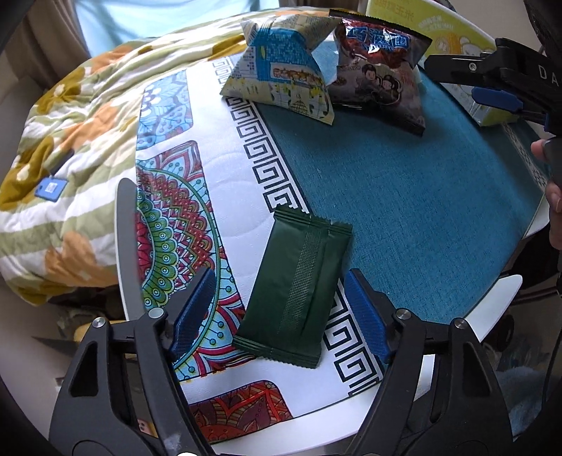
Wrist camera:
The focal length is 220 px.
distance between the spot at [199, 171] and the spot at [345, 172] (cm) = 11.4
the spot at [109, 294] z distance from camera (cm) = 60.5
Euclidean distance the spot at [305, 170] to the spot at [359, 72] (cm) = 10.3
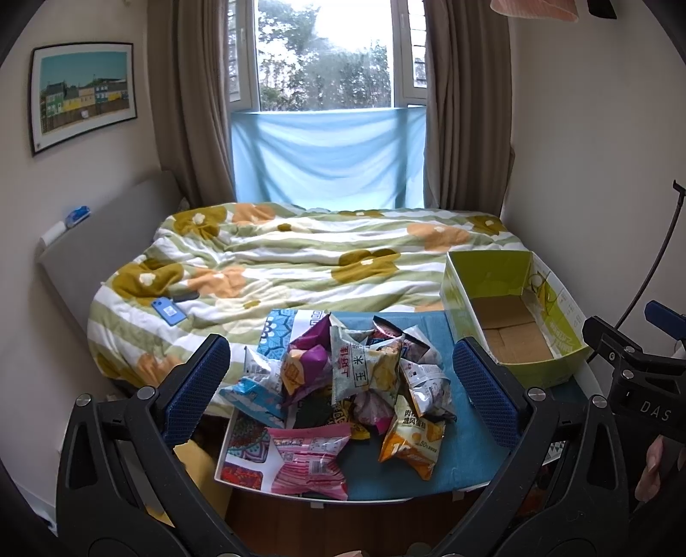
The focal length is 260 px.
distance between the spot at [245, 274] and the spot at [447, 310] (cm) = 78.4
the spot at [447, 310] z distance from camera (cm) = 54.4
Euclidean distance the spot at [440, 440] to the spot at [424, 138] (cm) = 159.2
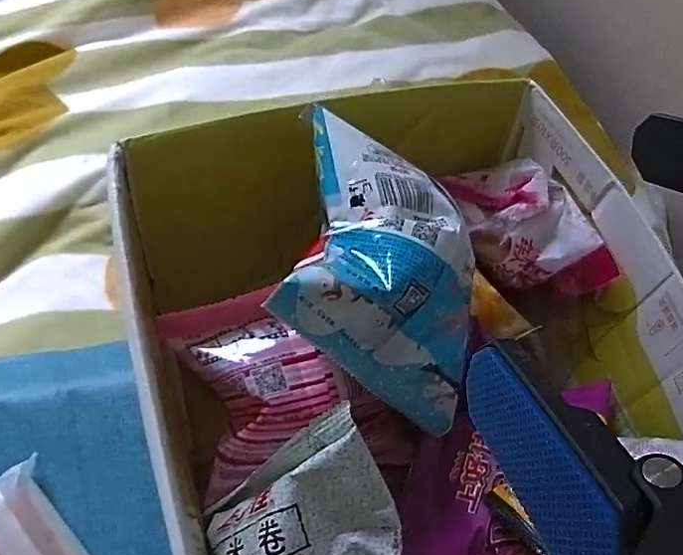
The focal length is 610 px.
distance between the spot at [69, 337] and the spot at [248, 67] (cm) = 42.3
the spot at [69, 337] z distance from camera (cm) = 47.7
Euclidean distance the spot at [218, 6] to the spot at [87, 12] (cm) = 18.2
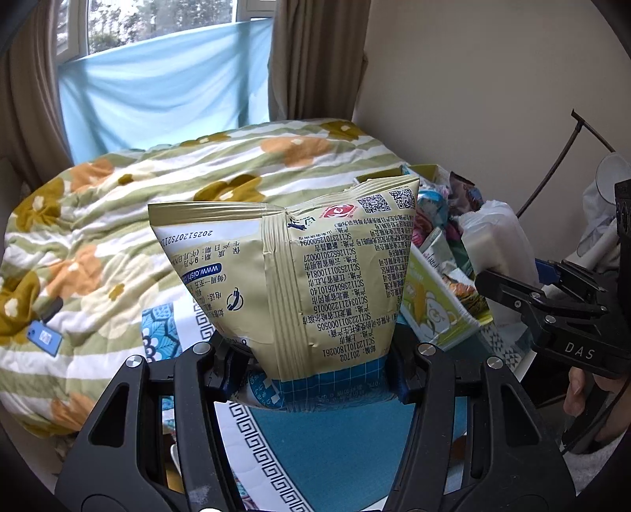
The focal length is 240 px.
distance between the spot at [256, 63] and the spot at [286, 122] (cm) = 41.6
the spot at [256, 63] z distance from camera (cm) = 106.0
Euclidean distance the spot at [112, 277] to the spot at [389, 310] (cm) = 75.5
